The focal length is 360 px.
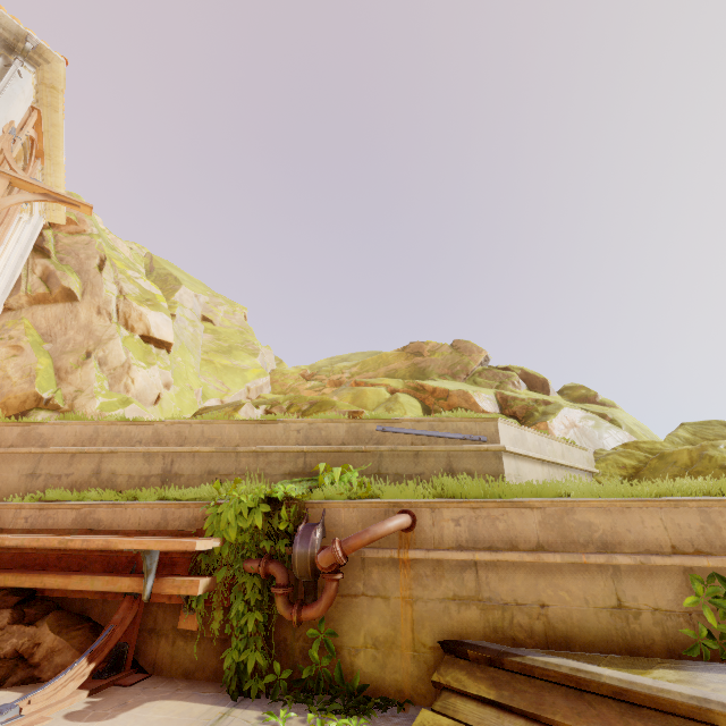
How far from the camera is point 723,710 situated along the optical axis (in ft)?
7.98

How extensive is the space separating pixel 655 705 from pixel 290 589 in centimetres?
332

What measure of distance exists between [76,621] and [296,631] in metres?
2.93

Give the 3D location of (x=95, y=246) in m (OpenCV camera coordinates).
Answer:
(-9.94, -4.32, 13.50)

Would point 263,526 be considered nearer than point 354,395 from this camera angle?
Yes

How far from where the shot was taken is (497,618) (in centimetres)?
380

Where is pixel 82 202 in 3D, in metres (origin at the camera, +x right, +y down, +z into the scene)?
(-6.58, -3.76, 8.51)

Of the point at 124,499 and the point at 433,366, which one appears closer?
the point at 124,499

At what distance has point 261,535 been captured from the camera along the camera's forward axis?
15.0ft

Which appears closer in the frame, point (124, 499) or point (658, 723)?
point (658, 723)

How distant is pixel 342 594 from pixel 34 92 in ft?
42.5

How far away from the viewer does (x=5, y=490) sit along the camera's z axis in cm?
675

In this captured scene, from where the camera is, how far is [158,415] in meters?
11.8

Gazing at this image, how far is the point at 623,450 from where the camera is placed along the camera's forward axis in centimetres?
984

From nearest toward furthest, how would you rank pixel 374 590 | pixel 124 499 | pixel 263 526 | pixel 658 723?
pixel 658 723, pixel 374 590, pixel 263 526, pixel 124 499

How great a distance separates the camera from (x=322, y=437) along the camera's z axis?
6789mm

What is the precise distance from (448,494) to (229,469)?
4020 millimetres

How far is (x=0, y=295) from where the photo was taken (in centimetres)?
1110

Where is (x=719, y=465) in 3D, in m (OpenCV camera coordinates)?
(7.34, 2.11, 7.47)

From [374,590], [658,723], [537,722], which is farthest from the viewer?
[374,590]

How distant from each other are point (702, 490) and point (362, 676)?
4.39 metres

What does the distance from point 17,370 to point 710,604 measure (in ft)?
47.5

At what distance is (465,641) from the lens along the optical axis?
3744 mm
